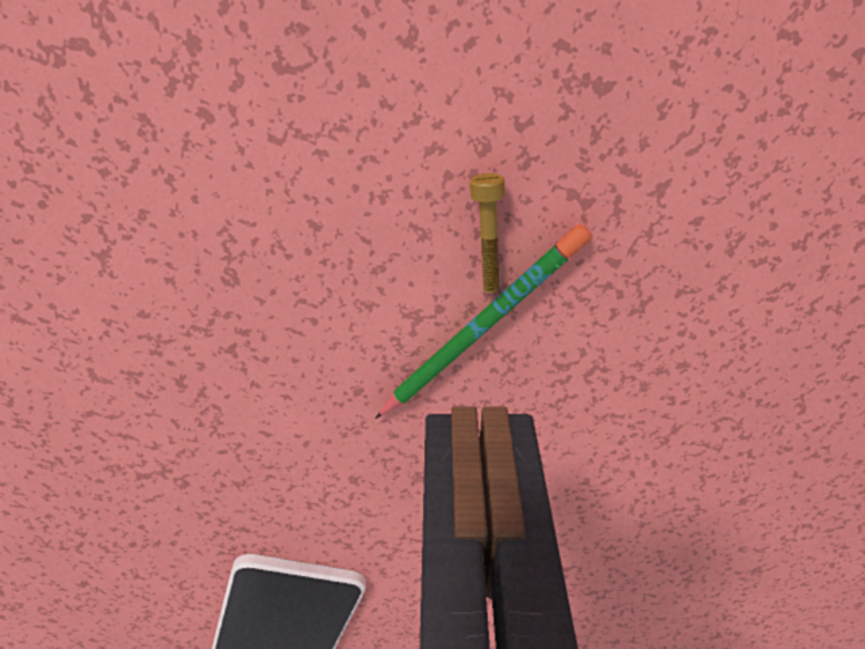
**Question:** What is the separation between the fingertips and the surface at (223, 291)?
Options: 11.8 centimeters | 6.0 centimeters | 45.0 centimeters | 23.0 centimeters
**Answer:** 11.8 centimeters

**Question:** From the wrist camera, does the phone show up left or right of the gripper?
Options: right | left
**Answer:** left

**Question:** How far must I translate sideways so my jaws align with the pen?
**Answer:** Right: 1.0 centimeters.

**Question:** How much more forward travel do the fingers need to be level with the surface at (495, 348)?
Options: 3.8 centimeters | 7.7 centimeters
**Answer:** 7.7 centimeters

**Question:** How far away is the bolt from the hand's fingertips?
Options: 7.7 centimeters | 5.1 centimeters
**Answer:** 7.7 centimeters

